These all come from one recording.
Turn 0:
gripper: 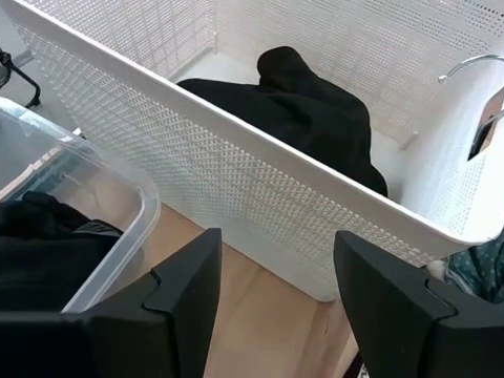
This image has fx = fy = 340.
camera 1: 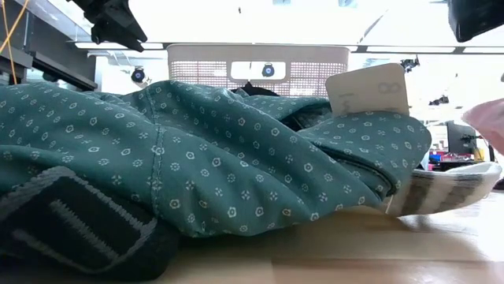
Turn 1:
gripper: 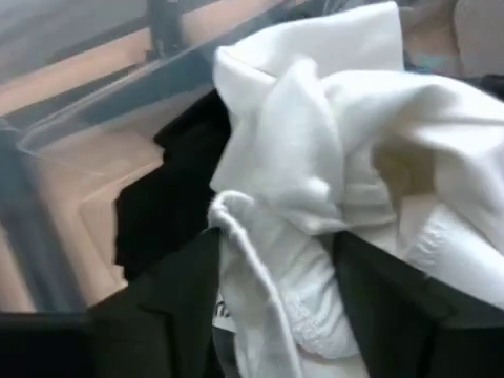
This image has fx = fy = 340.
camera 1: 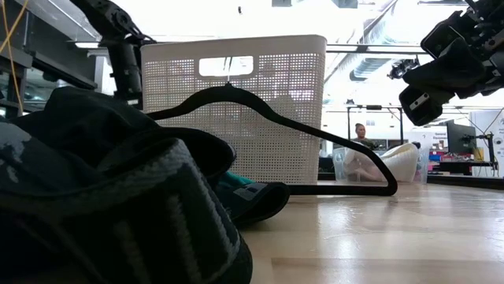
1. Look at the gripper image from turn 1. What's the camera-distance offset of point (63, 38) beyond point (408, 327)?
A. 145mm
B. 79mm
A
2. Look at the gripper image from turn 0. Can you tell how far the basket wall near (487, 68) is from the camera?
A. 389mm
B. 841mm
A
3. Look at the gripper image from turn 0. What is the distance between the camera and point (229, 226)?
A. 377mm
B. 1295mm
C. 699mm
A
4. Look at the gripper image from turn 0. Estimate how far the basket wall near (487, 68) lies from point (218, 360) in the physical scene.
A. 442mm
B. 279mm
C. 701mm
A
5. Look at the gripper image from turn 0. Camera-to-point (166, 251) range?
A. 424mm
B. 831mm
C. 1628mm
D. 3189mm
A
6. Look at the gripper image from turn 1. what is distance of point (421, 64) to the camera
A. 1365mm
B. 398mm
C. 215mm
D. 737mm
C
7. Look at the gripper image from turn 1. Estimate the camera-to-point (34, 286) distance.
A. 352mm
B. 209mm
B
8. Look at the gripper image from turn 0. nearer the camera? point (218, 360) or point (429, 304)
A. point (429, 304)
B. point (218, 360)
A
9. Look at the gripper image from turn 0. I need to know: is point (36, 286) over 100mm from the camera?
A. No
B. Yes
B
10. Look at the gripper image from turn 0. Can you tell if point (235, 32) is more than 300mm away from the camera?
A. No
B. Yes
B
